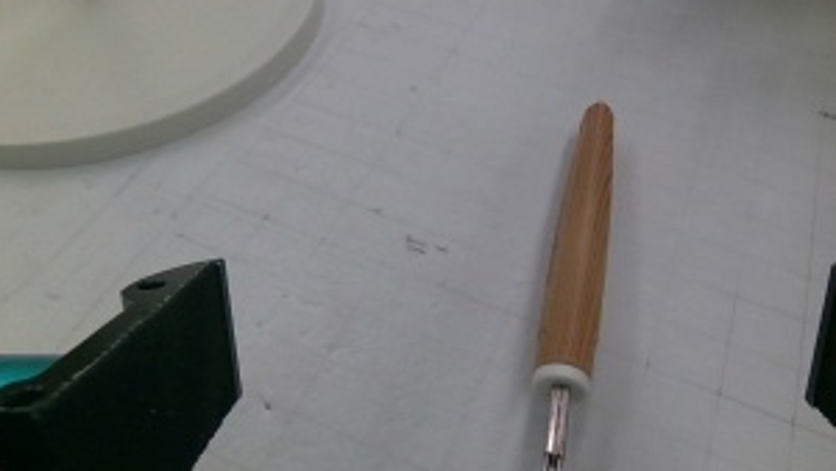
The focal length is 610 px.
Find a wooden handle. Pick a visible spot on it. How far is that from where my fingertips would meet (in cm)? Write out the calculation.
Where the fingertips would meet: at (514, 293), depth ≈ 11.4 cm
Wooden handle: at (572, 313), depth ≈ 18.1 cm
Ahead = object depth - fingertip depth = 18.1 - 11.4 = 6.7 cm
Right of the fingertips ≈ 2.3 cm
Down from the fingertips ≈ 1.0 cm
Distance = √(ahead² + right² + down²) = √(6.7² + 2.3² + 1.0²) = 7.2 cm
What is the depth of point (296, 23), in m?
0.274
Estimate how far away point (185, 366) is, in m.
0.079
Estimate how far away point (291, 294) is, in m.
0.207
